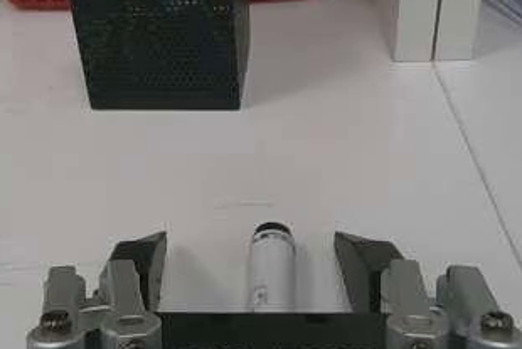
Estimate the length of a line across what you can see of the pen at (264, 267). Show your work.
True span ≈ 1.5 cm
Opposite edges: (246, 267), (295, 267)
Apparent span = 295 - 246 = 49 px
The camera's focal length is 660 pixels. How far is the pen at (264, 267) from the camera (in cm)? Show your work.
Distance from the camera = focal length * true span / apparent span = 660 * 1.5 / 49 = 20.2 cm
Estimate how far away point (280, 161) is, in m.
0.266
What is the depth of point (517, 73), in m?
0.308
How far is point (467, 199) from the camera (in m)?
0.240
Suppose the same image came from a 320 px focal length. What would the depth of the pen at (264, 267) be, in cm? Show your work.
Distance from the camera = focal length * true span / apparent span = 320 * 1.5 / 49 = 9.8 cm
